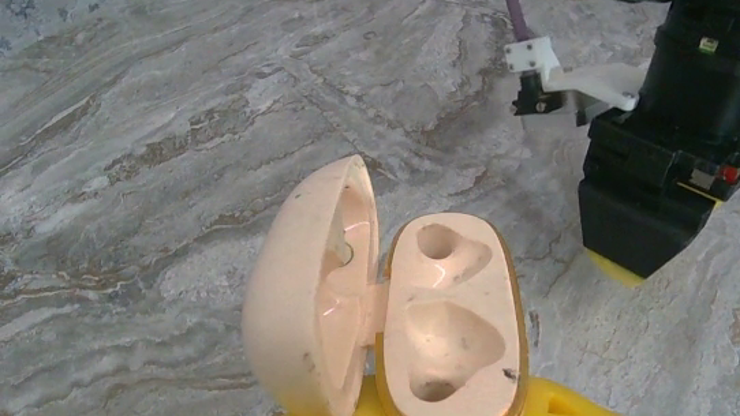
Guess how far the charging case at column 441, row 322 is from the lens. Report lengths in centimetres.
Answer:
roughly 8.1 cm
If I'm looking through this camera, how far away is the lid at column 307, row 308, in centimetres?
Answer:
roughly 6.6 cm
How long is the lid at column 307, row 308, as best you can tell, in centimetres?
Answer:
roughly 3.9 cm
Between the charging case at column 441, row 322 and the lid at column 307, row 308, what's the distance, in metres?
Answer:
roughly 0.022 m
